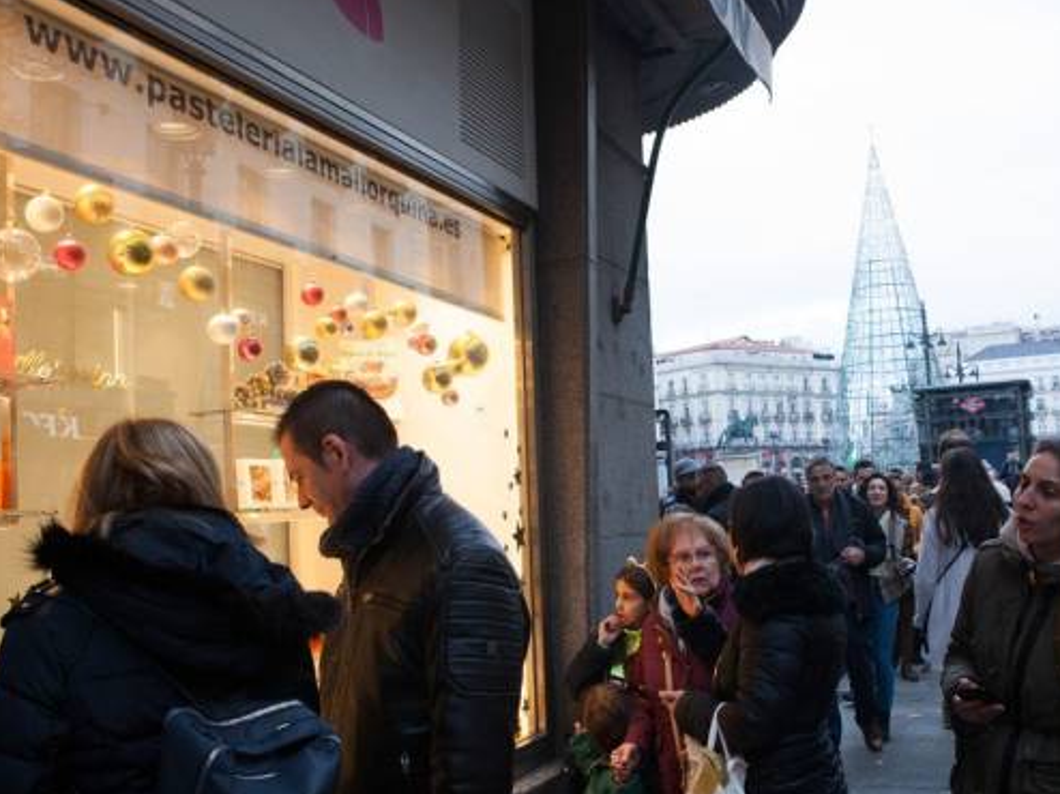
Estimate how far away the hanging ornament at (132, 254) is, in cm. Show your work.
Edges: (109, 252), (155, 252)
Physical size ≈ 16.0 cm
Size in pixels = 155 - 109 = 46 px
Focal length ≈ 1100 px
Distance = focal length · physical size / size in pixels = 1100 · 16.0 / 46 = 382.6 cm
